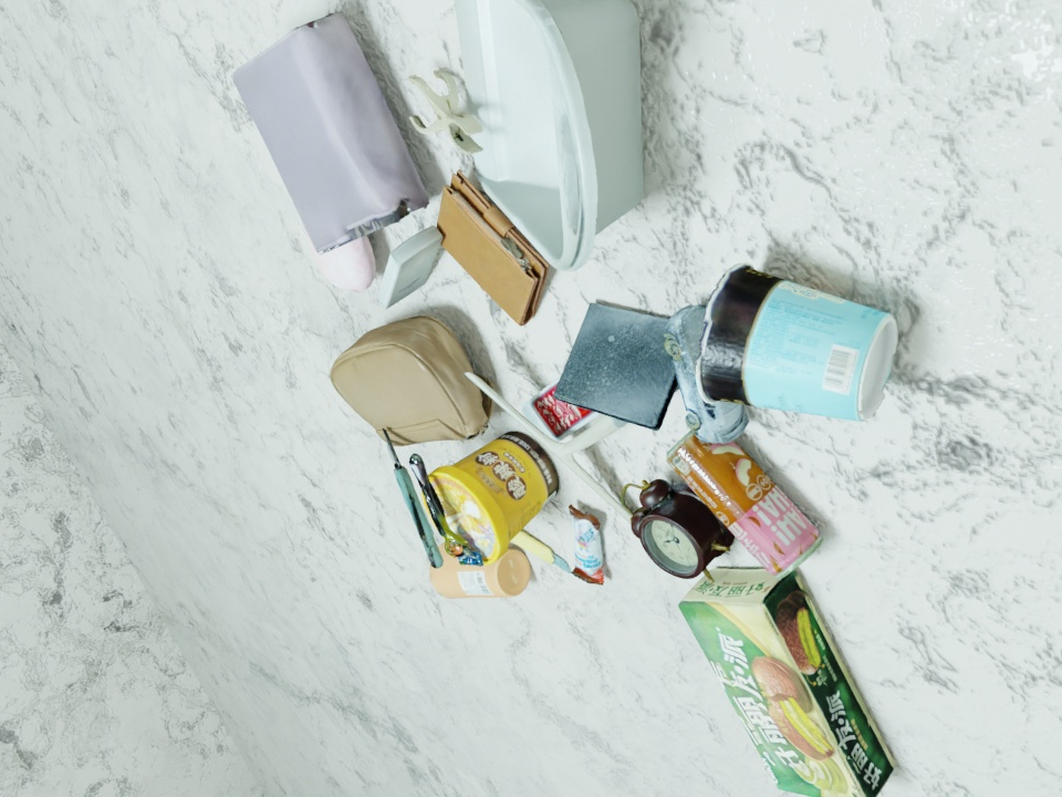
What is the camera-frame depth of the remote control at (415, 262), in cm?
104.4
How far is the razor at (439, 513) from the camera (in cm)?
108.4
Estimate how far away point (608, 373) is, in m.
0.886
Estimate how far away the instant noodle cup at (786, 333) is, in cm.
74.4
